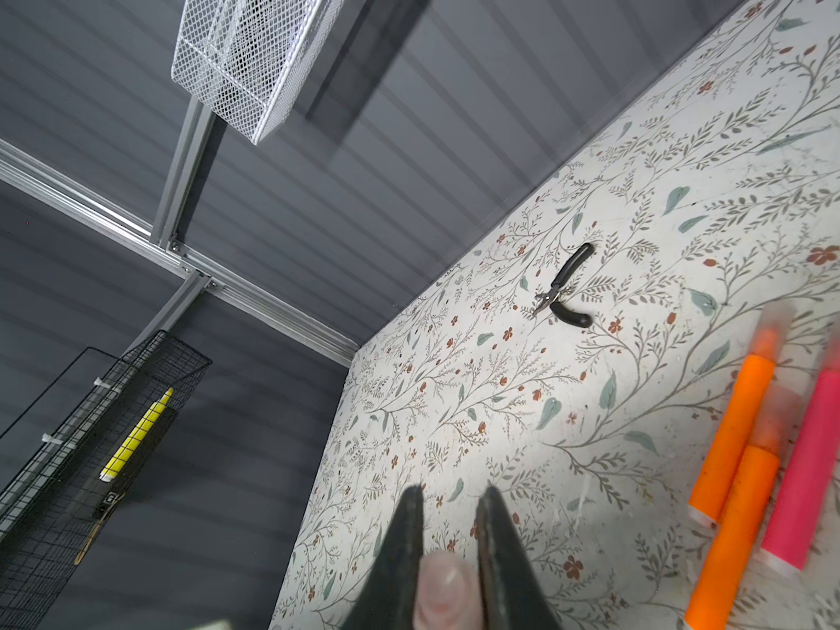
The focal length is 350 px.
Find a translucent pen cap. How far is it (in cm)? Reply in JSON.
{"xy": [447, 592], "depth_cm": 6.2}
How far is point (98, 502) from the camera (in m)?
0.422
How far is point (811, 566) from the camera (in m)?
0.166
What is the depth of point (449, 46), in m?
0.483
